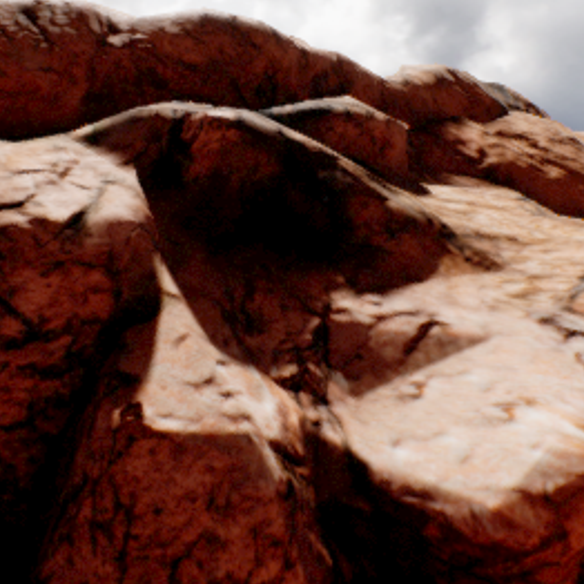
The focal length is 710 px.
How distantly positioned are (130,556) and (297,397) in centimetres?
447

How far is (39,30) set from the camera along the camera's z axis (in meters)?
23.7

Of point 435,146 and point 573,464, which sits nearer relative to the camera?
point 573,464

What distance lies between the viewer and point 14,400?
14934 mm

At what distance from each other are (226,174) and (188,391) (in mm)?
7918

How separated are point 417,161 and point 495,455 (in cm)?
1738

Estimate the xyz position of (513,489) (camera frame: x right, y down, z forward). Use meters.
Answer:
(3.77, 3.23, 13.62)

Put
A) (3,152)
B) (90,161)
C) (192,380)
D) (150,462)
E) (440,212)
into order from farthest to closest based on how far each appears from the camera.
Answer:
(440,212), (90,161), (3,152), (192,380), (150,462)

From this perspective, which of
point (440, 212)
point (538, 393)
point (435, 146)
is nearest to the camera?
point (538, 393)

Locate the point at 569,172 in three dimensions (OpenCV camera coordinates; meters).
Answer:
(12.22, -5.47, 32.25)

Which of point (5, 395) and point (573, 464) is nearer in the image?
point (573, 464)

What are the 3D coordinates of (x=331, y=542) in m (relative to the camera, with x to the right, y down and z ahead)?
(0.65, 4.42, 14.37)

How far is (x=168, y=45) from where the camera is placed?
24.7 meters

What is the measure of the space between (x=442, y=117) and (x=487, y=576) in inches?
900

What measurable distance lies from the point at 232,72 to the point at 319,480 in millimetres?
15782

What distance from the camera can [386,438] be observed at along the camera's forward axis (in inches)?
612

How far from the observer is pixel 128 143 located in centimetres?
2059

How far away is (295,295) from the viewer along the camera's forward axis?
18.4 m

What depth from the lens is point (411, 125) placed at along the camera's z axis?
101ft

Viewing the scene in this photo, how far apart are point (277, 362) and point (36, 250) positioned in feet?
19.4

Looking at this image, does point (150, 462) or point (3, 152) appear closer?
point (150, 462)

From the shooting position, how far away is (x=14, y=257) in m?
15.5

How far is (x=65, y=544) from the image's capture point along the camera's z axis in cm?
1369
